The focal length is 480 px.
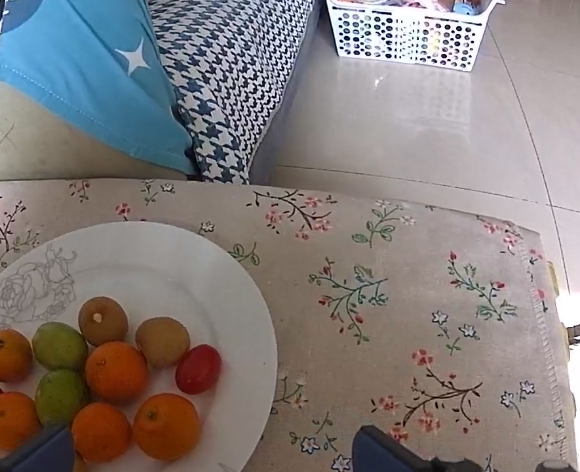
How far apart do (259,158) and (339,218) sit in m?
0.335

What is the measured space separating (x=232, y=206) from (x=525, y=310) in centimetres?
20.0

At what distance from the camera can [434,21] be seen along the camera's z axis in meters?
1.025

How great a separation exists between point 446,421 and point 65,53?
31.0 cm

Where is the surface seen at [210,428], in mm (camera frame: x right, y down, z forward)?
(-37, 92, 219)

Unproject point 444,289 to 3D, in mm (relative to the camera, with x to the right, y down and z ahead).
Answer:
(94, 30, 284)

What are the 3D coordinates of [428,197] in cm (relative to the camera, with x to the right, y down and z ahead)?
(24.8, -7.2, 84.7)

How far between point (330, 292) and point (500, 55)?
1209 millimetres

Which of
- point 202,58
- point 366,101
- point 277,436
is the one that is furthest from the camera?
point 366,101

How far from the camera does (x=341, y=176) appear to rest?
2.921ft

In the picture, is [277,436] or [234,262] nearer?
[277,436]

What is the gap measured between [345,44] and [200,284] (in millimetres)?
1025

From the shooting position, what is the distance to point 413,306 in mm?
278

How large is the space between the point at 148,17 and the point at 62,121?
9.5 centimetres

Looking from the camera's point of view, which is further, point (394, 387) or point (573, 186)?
point (573, 186)

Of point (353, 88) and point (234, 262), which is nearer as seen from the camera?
point (234, 262)

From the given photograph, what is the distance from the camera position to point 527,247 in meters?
0.305

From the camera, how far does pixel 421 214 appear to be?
32.1 centimetres

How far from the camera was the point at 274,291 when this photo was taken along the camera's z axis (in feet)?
0.934

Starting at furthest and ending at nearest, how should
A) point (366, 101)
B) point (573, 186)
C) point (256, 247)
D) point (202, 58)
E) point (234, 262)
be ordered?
point (366, 101)
point (573, 186)
point (202, 58)
point (256, 247)
point (234, 262)

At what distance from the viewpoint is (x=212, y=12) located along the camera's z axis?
1.710ft

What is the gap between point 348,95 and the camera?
3.515 ft

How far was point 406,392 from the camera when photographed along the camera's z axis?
0.242 m
